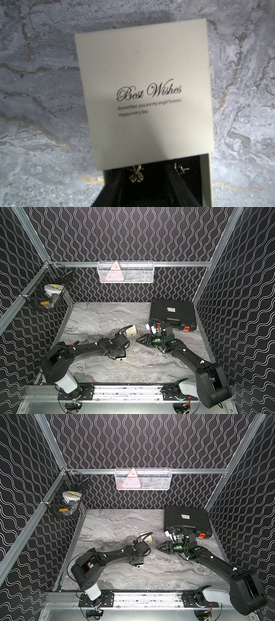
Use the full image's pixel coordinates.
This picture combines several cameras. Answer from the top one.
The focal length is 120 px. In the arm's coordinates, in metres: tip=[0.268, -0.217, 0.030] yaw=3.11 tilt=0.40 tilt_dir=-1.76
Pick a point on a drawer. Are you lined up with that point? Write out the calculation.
Drawer: at (205, 180)
Where the gripper would land: (144, 157)
Error right in the picture ≈ 0.056 m
Error up in the picture ≈ -0.015 m
Picture right, in the arm's axes = (cos(yaw), sin(yaw)) = (cos(3.11), sin(3.11)) = (-1.000, 0.032)
Picture up, in the arm's axes = (-sin(yaw), cos(yaw)) = (-0.032, -1.000)
Move = error right × picture right + error up × picture up = 0.056 × (-1.000, 0.032) + (-0.015) × (-0.032, -1.000) = (-0.056, 0.017) m
Goal = tip + move = (0.268, -0.217) + (-0.056, 0.017) = (0.212, -0.200) m
Length of the move = √((-0.056)² + 0.017²) = 0.059 m
Lined up (within 0.02 m)? 0.059 ≥ 0.02, so no
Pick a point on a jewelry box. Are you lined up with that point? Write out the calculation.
Jewelry box: at (143, 75)
Where the gripper would land: (144, 157)
Error right in the picture ≈ -0.002 m
Error up in the picture ≈ 0.068 m
Picture right, in the arm's axes = (cos(yaw), sin(yaw)) = (cos(3.11), sin(3.11)) = (-1.000, 0.032)
Picture up, in the arm's axes = (-sin(yaw), cos(yaw)) = (-0.032, -1.000)
Move = error right × picture right + error up × picture up = -0.002 × (-1.000, 0.032) + 0.068 × (-0.032, -1.000) = (0.000, -0.068) m
Goal = tip + move = (0.268, -0.217) + (0.000, -0.068) = (0.268, -0.285) m
Length of the move = √(0.000² + (-0.068)²) = 0.068 m
Lined up (within 0.02 m)? 0.068 ≥ 0.02, so no
